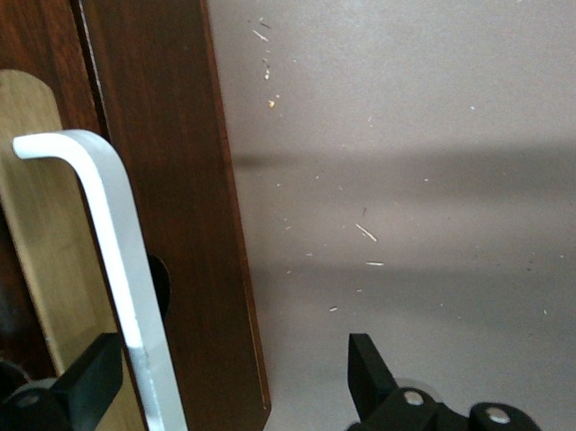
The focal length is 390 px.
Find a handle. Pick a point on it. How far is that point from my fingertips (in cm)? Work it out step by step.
Where the fingertips would meet: at (235, 349), depth ≈ 16.4 cm
Handle: at (113, 249), depth ≈ 12.1 cm
Ahead = object depth - fingertip depth = 12.1 - 16.4 = -4.3 cm
Right of the fingertips ≈ -3.5 cm
Down from the fingertips ≈ -4.8 cm
Distance = √(ahead² + right² + down²) = √((-4.3)² + (-3.5)² + (-4.8)²) = 7.3 cm
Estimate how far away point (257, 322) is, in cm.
30.8
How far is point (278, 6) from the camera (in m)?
0.231
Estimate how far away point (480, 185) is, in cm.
22.0
